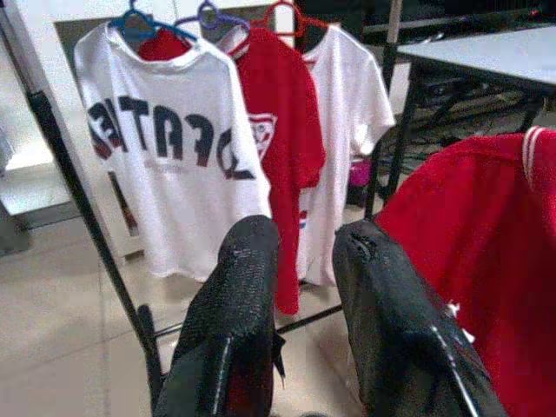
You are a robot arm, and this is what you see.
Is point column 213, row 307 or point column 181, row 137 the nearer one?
Point column 213, row 307 is closer.
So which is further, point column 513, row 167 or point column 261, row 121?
Point column 261, row 121 is farther.
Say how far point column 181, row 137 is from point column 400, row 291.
Best guess: 0.567 m.
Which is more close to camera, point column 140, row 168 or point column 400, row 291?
Should be point column 400, row 291.
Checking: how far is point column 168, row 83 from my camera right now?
Approximately 0.539 m.
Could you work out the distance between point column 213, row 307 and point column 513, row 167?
0.295 m or so.
